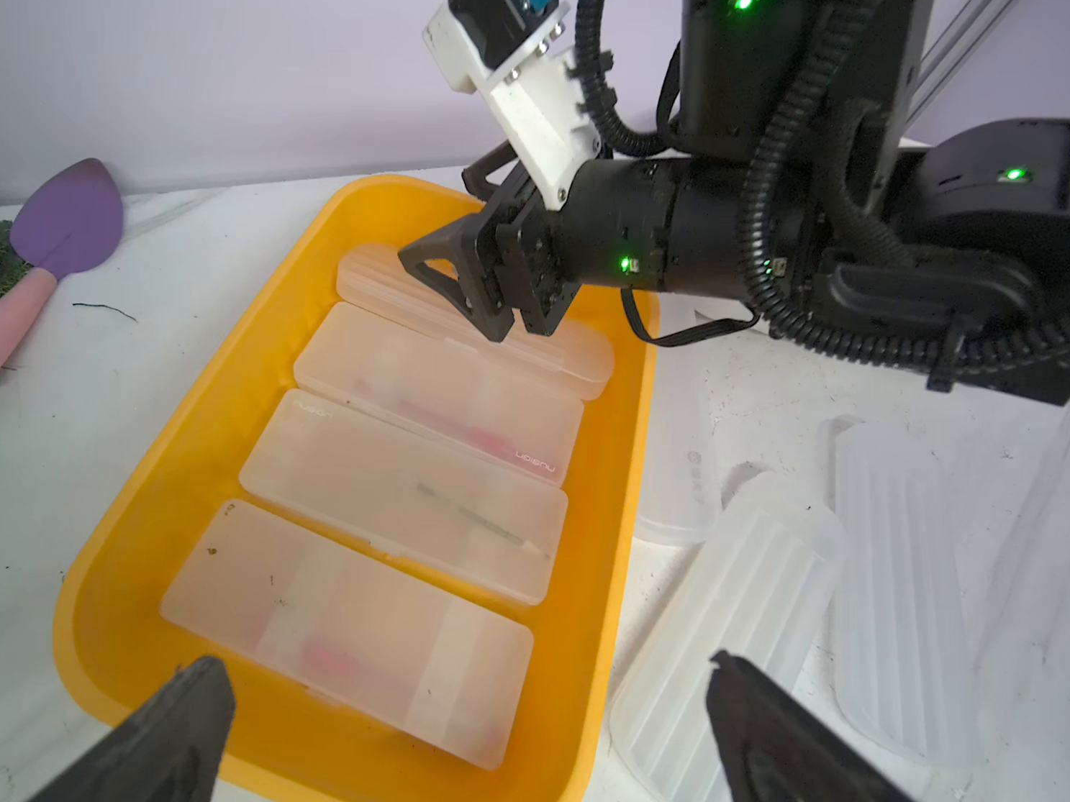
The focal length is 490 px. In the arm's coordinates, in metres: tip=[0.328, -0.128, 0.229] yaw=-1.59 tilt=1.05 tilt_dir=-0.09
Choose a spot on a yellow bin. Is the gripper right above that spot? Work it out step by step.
Yellow bin: at (309, 753)
Where the gripper would land: (432, 721)
Error right in the picture ≈ -0.055 m
Error up in the picture ≈ -0.013 m
Picture right, in the arm's axes = (cos(yaw), sin(yaw)) = (cos(-1.59), sin(-1.59)) = (-0.019, -1.000)
Picture up, in the arm's axes = (-sin(yaw), cos(yaw)) = (1.000, -0.019)
Move = error right × picture right + error up × picture up = -0.055 × (-0.019, -1.000) + (-0.013) × (1.000, -0.019) = (-0.012, 0.055) m
New position = tip + move = (0.328, -0.128) + (-0.012, 0.055) = (0.316, -0.073) m
Distance to move = √((-0.012)² + 0.055²) = 0.056 m
Lined up (within 0.02 m)? 0.056 ≥ 0.02, so no
